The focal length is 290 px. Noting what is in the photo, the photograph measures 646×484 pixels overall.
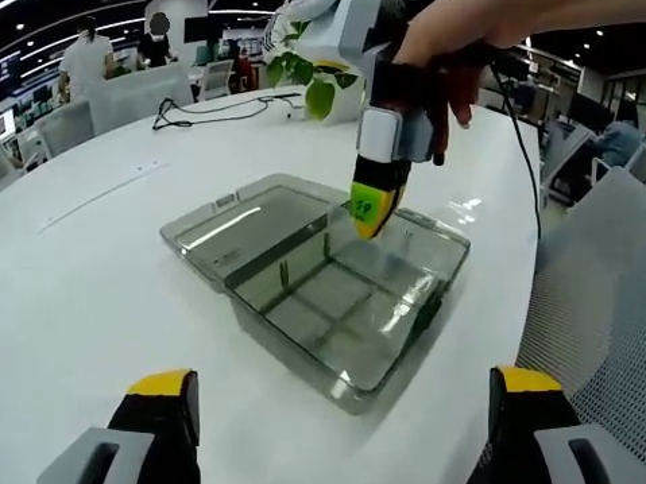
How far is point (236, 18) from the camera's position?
12.310 ft

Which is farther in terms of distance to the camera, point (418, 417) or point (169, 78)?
point (169, 78)

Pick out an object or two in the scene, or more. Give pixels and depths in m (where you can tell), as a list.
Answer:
- white table (50,289)
- open plastic box (281,341): 0.149 m
- plant (305,65)
- black cable (205,109)
- mesh chair (631,317)

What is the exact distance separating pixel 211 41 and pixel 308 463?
4.100 meters

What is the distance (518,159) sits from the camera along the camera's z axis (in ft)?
1.961

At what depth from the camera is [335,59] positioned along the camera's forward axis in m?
0.161

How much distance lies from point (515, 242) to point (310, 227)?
0.260 m

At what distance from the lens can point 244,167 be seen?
0.428 metres

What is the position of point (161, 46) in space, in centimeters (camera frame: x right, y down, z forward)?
(-206.9, -243.6, 249.7)

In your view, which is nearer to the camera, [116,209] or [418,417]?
[418,417]

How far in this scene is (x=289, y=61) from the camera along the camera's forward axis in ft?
1.844

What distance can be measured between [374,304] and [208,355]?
133mm

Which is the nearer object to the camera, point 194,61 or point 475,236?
point 475,236

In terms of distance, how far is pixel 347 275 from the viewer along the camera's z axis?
245mm

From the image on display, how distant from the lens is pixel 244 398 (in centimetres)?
15.5

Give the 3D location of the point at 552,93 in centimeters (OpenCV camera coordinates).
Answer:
(366.5, -247.6, 301.7)

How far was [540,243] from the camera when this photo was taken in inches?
12.13

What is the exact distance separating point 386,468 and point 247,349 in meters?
0.120
